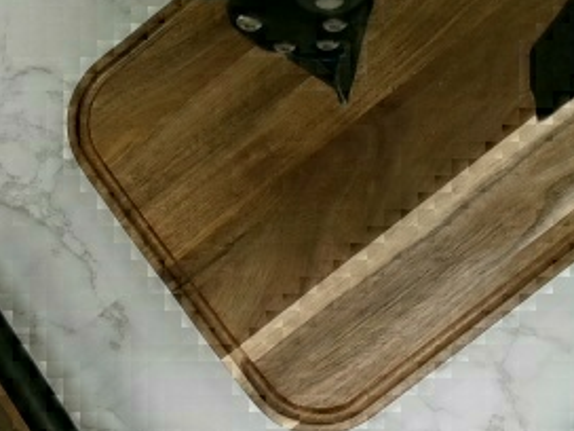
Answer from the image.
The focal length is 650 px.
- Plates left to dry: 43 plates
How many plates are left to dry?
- 43 plates
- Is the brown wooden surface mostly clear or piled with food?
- It is mostly clear, with no food on it in view.
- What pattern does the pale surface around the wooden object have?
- Grey marble-like veins
- How far away does point (442, 189) sit from the point where this was shot? (in cm) A rough figure will do. Format: JSON
- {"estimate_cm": 43}
- Given 80 centimeters, is the spot at (368, 235) nearer the camera than that? Format: JSON
- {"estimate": true}
- Please tell me the depth of point (524, 153) as seen from the camera. (in cm) A rough figure will do. Format: JSON
- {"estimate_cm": 43}
- Could you estimate how far point (425, 132) is from the camera? (in cm) A rough figure will do. Format: JSON
- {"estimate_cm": 44}
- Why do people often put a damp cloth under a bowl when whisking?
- It keeps the bowl from sliding around while they whisk.
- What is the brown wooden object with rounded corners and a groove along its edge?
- A cutting board
